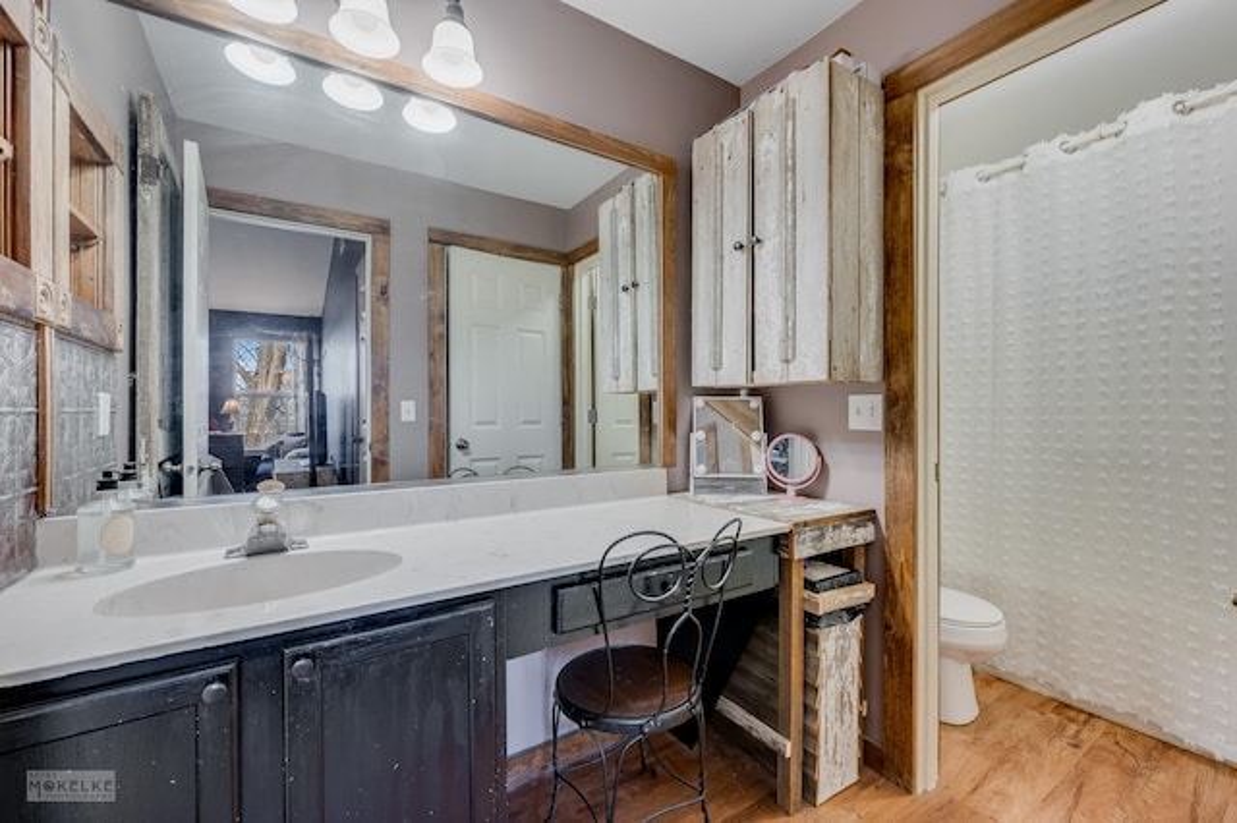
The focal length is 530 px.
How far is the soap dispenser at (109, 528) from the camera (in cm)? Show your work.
Endpoints: (108, 470), (108, 572)
True size ~ 20.8 cm
Size in the image = 572 - 470 = 102 px
Distance from the camera = focal length * true size / size in the image = 530 * 20.8 / 102 = 108.1 cm
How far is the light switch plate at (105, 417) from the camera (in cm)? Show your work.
Endpoints: (104, 391), (104, 437)
True size ~ 10.1 cm
Size in the image = 437 - 391 = 46 px
Distance from the camera = focal length * true size / size in the image = 530 * 10.1 / 46 = 116.4 cm
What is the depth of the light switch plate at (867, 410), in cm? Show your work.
Endpoints: (865, 393), (865, 432)
True size ~ 12.5 cm
Size in the image = 432 - 393 = 39 px
Distance from the camera = focal length * true size / size in the image = 530 * 12.5 / 39 = 169.9 cm
